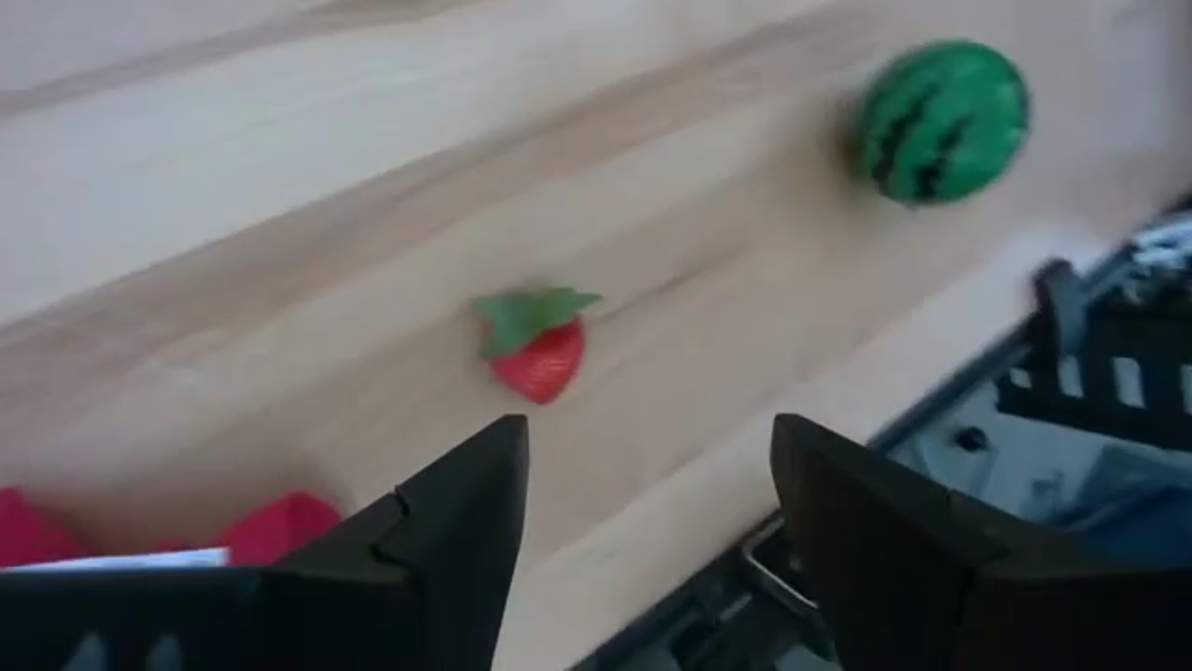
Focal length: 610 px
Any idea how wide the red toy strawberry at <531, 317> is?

2.9cm

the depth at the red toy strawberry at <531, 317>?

18.0cm

